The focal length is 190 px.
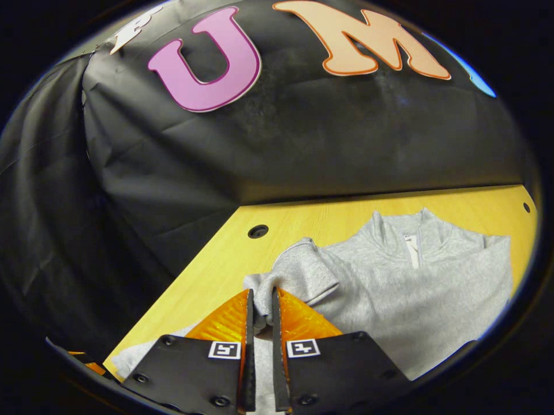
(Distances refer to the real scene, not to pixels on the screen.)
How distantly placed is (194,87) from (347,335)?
1.717 feet

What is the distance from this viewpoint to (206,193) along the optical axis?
492 millimetres

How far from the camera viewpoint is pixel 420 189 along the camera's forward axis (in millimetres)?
414

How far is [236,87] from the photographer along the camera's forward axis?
1.040ft

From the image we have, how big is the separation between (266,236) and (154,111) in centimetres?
48.6

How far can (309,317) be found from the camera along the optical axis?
89 mm

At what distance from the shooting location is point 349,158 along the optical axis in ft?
1.286

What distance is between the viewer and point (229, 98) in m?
0.338

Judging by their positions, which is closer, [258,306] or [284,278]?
[258,306]

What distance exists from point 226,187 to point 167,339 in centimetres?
45.2

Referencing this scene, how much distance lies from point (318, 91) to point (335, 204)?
0.318 m

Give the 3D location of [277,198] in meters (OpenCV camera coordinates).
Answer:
(0.001, -0.027, 0.490)

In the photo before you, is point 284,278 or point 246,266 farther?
point 246,266

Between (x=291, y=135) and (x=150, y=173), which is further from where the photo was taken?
(x=150, y=173)

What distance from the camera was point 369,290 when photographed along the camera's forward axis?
0.220m

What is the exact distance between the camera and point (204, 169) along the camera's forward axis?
1.476ft

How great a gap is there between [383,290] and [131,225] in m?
0.785

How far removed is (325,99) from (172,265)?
816mm

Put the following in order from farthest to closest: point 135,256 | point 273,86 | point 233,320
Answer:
point 135,256 → point 273,86 → point 233,320

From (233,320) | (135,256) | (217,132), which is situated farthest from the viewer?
(135,256)

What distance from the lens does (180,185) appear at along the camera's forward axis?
477 mm

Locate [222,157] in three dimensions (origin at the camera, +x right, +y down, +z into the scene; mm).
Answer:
(-131, -141, 422)

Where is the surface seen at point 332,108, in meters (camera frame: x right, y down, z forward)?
(0.121, -0.239, 0.329)
